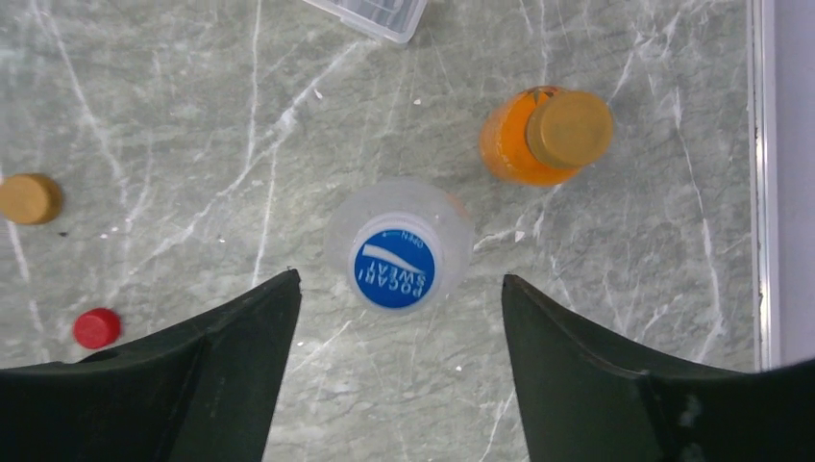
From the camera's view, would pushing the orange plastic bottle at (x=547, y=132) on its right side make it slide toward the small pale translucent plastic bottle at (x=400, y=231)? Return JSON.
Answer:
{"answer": "yes"}
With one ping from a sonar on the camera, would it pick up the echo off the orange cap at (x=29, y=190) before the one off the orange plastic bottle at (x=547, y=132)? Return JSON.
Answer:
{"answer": "no"}
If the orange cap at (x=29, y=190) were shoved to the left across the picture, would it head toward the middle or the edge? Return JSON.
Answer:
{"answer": "the edge"}
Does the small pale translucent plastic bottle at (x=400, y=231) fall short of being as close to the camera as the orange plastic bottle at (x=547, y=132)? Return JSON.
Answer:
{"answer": "no"}
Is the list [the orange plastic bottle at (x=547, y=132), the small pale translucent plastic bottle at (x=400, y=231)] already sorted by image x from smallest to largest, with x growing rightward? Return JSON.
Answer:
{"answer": "no"}
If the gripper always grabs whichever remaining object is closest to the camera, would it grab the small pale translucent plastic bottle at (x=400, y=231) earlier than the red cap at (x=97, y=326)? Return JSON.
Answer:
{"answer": "yes"}
